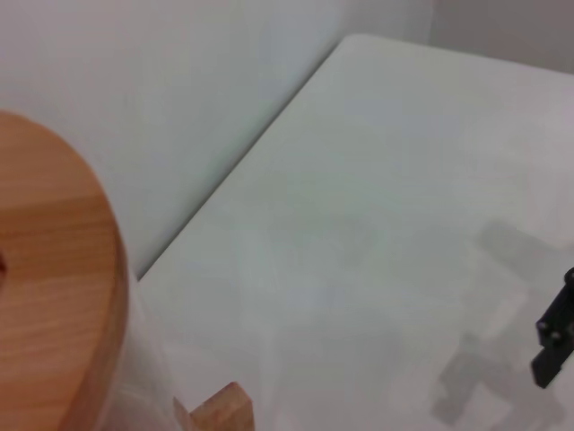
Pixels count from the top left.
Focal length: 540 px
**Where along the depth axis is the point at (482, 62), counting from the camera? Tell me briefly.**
Maybe 0.727 meters.

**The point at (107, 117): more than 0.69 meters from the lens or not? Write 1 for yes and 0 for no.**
0

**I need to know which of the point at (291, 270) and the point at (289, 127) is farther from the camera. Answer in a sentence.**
It's the point at (289, 127).

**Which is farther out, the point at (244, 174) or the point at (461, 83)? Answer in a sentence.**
It's the point at (461, 83).

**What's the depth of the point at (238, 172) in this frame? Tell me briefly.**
0.597 meters, roughly.

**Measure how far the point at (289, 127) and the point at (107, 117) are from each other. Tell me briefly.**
About 0.274 meters, straight-line.

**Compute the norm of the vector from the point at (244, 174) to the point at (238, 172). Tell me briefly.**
About 0.007 meters, straight-line.

